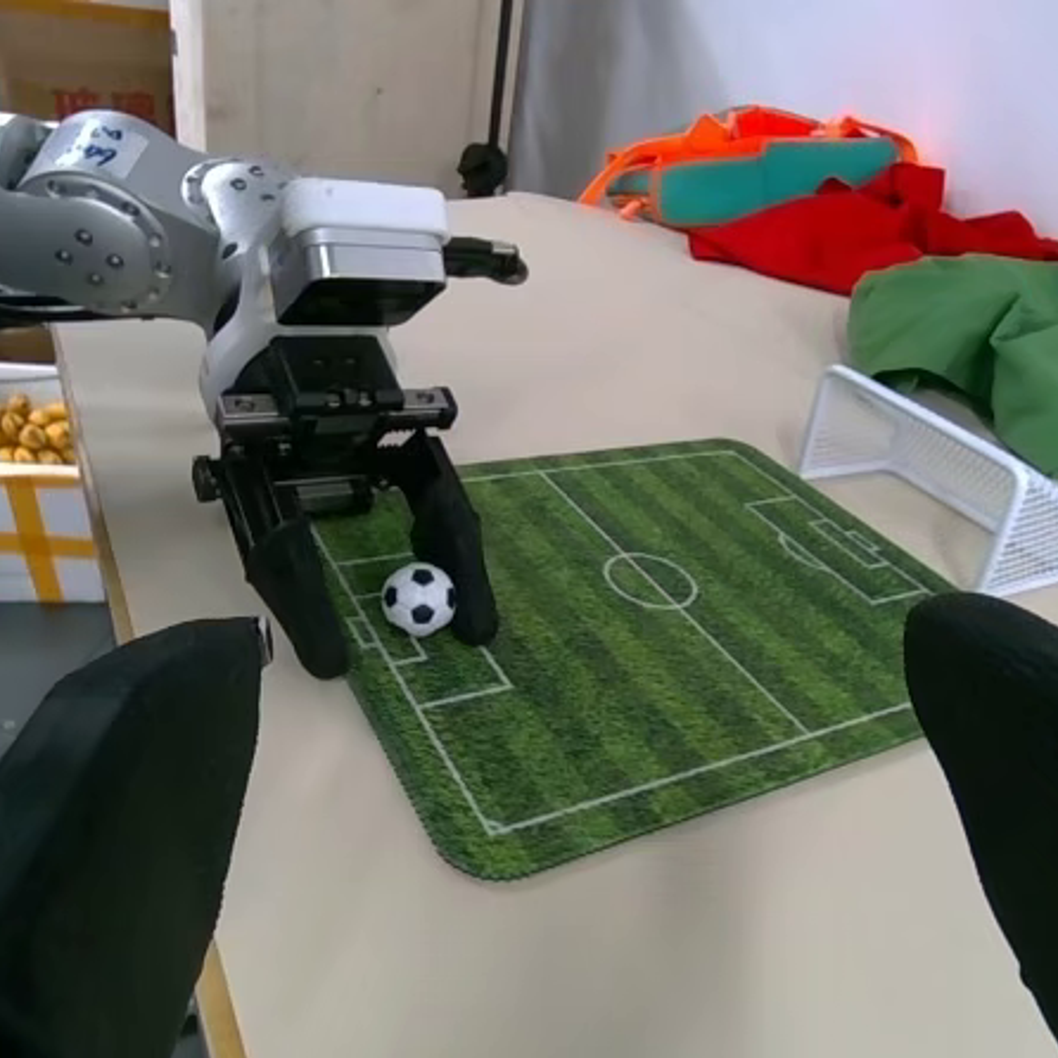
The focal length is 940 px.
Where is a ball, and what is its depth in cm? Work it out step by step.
Position in the image: (416, 598)
Edges: (418, 563), (418, 636)
Apparent size = 636 - 563 = 73 px
Physical size ≈ 2.3 cm
Depth = focal length × physical size / apparent size = 940 × 2.3 / 73 = 29.6 cm
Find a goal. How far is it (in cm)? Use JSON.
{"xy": [945, 473], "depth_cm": 42.8}
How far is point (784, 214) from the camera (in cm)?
82.8
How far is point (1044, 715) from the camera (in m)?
0.07
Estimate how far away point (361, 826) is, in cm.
23.0
